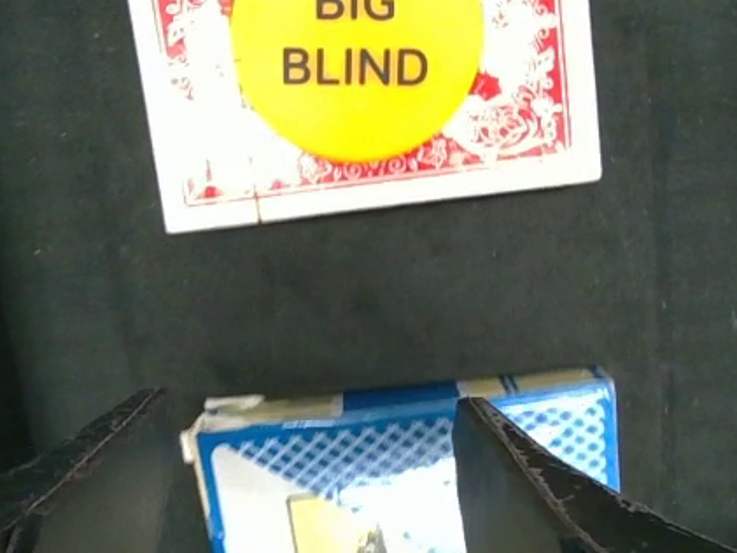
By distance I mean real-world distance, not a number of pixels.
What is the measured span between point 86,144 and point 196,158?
1.69 inches

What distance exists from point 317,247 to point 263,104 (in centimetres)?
3.2

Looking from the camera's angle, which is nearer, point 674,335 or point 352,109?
point 352,109

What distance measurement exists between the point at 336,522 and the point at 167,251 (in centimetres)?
7.0

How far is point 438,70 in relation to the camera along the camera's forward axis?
0.15m

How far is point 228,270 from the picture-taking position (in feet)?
0.54

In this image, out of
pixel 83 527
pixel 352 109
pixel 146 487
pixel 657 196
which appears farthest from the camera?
pixel 657 196

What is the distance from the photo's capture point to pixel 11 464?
184 mm

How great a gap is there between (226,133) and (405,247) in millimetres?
44

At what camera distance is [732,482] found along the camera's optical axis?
19.8 cm

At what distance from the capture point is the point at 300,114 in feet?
0.49

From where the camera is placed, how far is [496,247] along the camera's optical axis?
0.16m

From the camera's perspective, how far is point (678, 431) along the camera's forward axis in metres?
0.20

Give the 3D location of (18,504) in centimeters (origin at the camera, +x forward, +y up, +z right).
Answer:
(8.7, -2.7, -4.1)

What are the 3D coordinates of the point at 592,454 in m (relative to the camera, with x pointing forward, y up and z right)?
(0.164, -0.038, 0.048)

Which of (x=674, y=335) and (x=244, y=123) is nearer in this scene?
(x=244, y=123)

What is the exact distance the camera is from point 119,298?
18.7cm

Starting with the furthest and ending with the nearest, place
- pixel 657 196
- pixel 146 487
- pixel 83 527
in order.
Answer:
1. pixel 657 196
2. pixel 146 487
3. pixel 83 527

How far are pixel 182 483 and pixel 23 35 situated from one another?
111 millimetres

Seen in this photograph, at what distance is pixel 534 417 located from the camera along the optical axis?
0.16m

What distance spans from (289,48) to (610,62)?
65 millimetres

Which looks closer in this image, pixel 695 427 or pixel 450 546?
pixel 450 546

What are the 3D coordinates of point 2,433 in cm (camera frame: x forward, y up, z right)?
(18.2, -3.8, -9.0)
